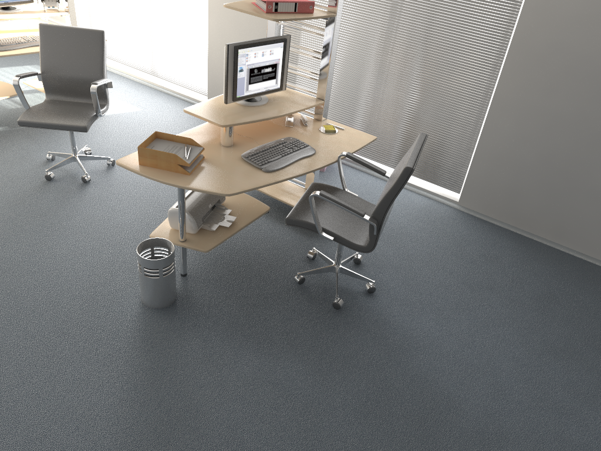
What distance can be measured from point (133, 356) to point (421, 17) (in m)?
3.14

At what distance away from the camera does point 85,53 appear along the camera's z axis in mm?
3977

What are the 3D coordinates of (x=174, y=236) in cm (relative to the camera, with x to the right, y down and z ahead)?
(-77, 7, 320)

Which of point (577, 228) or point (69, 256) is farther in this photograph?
point (577, 228)

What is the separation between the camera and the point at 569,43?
11.3ft

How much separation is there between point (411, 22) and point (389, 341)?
2.47m

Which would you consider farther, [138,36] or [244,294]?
[138,36]

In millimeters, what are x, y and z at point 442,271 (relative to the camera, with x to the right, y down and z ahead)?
(999, 324, 3655)

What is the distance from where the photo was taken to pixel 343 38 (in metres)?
4.40

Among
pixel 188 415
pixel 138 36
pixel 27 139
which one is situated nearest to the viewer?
pixel 188 415

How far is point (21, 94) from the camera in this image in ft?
12.3

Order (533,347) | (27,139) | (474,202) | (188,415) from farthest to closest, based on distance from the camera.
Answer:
1. (27,139)
2. (474,202)
3. (533,347)
4. (188,415)

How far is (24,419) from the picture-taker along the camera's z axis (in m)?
2.41

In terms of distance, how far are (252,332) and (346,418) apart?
736 millimetres

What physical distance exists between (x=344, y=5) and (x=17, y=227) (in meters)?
3.01

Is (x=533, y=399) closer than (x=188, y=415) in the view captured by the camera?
No

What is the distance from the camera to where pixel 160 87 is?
5.81 m

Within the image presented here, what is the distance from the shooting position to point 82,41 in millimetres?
3958

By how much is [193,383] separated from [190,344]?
0.88 feet

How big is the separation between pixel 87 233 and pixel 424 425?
2496mm

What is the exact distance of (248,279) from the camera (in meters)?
3.37

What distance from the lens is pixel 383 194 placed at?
2.83m

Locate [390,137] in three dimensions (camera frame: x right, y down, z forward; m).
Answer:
(0.78, -0.77, 4.55)
